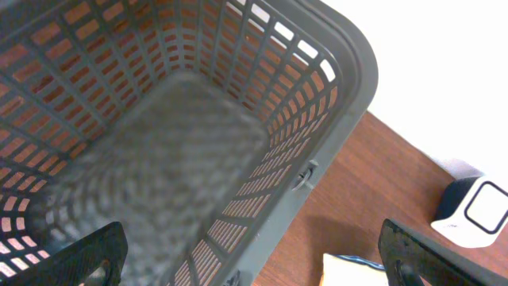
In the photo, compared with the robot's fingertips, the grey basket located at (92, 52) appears higher.
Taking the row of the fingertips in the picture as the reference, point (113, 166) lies above it.
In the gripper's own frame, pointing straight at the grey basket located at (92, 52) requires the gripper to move up.
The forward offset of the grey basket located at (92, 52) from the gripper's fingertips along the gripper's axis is 253mm.
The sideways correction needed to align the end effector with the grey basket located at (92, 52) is 195mm to the left.
